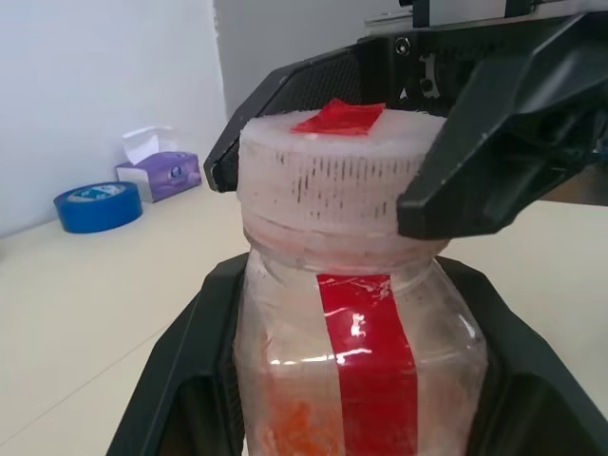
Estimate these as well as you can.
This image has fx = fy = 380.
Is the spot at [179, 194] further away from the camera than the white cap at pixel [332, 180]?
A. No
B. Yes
B. Yes
